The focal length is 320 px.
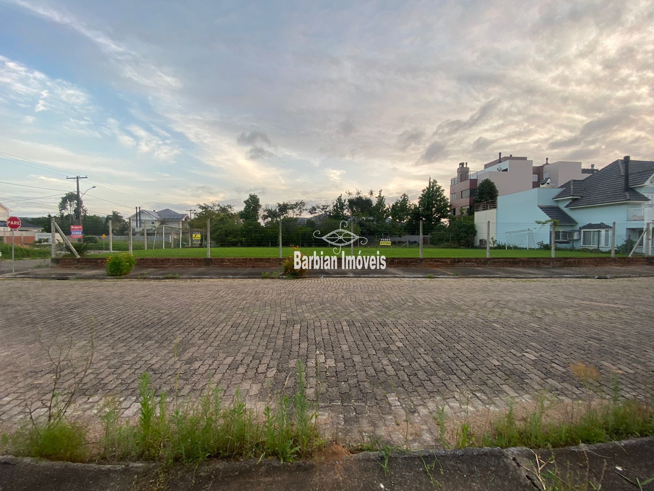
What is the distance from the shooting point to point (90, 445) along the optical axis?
218 centimetres

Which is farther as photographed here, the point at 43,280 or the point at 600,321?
the point at 43,280

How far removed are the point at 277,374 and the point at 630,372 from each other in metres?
3.73

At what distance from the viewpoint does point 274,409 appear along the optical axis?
8.79ft

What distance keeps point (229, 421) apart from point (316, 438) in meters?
0.60

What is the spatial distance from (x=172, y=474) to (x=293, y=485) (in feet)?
2.30

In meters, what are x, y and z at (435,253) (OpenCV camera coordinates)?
(5.47, 0.42, 16.28)

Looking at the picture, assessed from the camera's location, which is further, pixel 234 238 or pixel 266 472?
pixel 234 238

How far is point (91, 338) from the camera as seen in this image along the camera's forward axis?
9.93 ft

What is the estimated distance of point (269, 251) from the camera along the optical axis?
13.5 metres

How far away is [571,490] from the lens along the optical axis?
166 cm

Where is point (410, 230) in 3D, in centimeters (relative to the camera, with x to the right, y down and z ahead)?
(355, -65, 1373)

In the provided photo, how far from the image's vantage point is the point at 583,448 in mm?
2061

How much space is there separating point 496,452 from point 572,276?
12.5 metres

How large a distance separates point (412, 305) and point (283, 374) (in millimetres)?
3833

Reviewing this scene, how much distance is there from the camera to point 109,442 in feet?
6.86

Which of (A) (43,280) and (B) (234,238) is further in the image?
(B) (234,238)

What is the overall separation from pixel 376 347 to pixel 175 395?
2.36 meters

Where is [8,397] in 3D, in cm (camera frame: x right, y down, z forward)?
(-283, 135, 288)

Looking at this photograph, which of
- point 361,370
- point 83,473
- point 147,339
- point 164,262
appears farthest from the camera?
point 164,262

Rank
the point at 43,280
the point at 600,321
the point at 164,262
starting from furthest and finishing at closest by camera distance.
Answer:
the point at 164,262 > the point at 43,280 > the point at 600,321

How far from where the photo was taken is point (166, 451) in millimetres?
1977

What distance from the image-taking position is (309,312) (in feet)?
19.8
